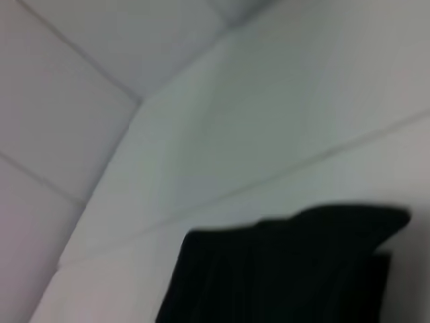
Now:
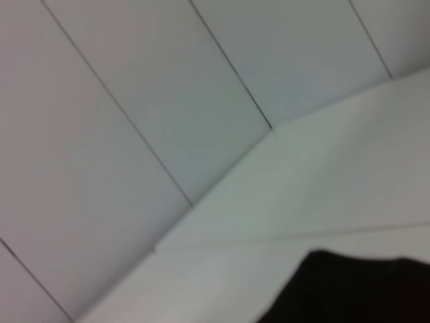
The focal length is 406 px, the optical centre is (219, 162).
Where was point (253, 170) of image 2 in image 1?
[131, 150]
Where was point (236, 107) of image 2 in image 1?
[93, 88]
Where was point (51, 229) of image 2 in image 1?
out of view
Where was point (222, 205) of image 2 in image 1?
[109, 197]
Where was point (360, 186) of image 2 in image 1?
[225, 145]
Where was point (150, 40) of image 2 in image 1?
out of view
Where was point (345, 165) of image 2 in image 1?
[209, 125]
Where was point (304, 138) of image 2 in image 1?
[170, 103]
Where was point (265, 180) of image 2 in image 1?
[143, 158]
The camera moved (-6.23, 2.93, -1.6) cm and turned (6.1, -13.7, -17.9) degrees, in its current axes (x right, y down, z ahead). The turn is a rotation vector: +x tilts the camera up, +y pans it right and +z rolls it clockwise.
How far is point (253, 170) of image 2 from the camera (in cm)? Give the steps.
Same point in image 1: (131, 150)
Lens distortion: small
With the camera's turn undone = (131, 150) rotated by (-6.1, 13.7, 17.9) degrees = (229, 182)
Shift in x = 229 - 253 = -24 px
Pixels from centre = 229 - 219 = 10 px
Depth = (focal length · move right - pixels from centre · move ahead) / shift = (406 · (-6.23) - 10 · (-1.6)) / (-24) = (-2529.38 - (-16)) / (-24) = -2513.38 / (-24) = 104.7 cm
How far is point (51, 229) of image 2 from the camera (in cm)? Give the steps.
Same point in image 1: out of view, so can't triangulate
Estimated depth ≈ 87.0 cm
